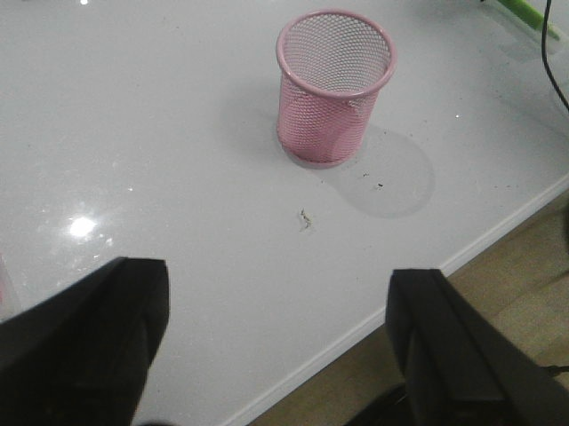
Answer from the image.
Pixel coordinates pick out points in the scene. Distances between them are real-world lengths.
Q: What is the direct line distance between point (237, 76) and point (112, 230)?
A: ~0.191 m.
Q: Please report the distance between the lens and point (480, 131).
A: ~0.418 m.
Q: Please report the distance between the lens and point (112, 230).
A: ~0.353 m.
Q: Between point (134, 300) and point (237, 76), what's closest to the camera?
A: Point (134, 300).
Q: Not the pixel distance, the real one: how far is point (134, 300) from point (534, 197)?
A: ~0.388 m.
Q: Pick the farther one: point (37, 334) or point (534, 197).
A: Point (534, 197).
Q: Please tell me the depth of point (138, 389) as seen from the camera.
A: ~0.091 m.
